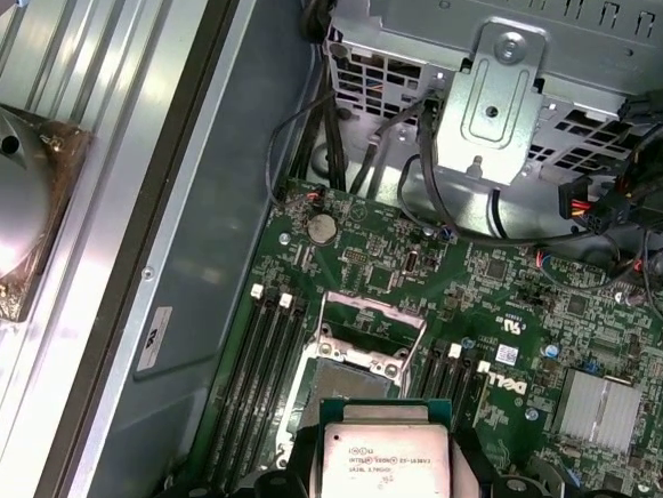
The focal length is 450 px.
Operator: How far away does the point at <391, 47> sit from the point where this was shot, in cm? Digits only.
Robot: 24.8
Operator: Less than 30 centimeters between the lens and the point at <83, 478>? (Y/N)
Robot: Y
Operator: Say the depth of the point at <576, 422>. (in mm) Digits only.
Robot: 280
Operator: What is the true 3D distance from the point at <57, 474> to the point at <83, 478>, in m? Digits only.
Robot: 0.009
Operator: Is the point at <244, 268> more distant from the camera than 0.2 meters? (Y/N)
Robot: Y
